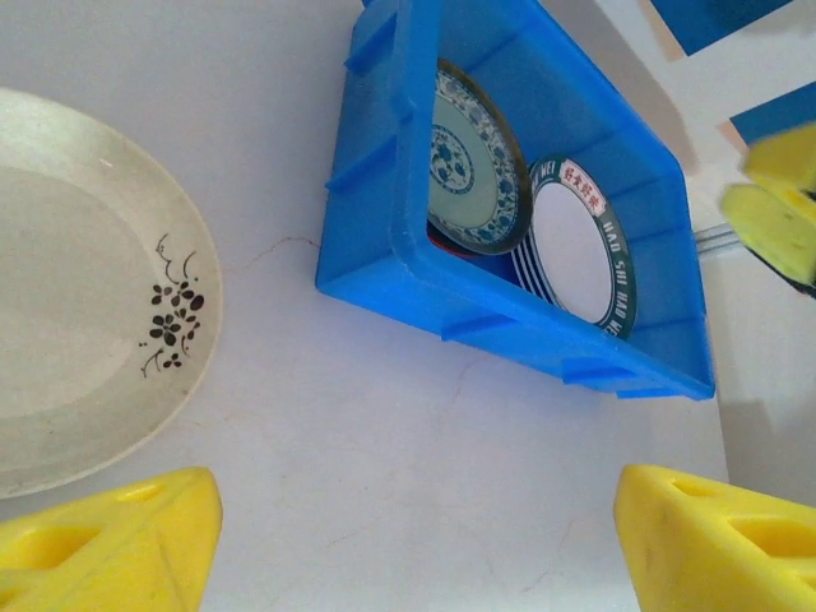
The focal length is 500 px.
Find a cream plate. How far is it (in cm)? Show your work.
Location: (89, 293)
Edge pixels: (111, 129), (111, 462)
Apparent span = 462 - 129 = 333 px
Actual span: about 13.8 cm
Depth = focal length * actual span / apparent span = 500 * 13.8 / 333 = 20.7 cm
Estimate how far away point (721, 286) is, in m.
0.81
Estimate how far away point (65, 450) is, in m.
0.18
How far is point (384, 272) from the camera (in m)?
0.24
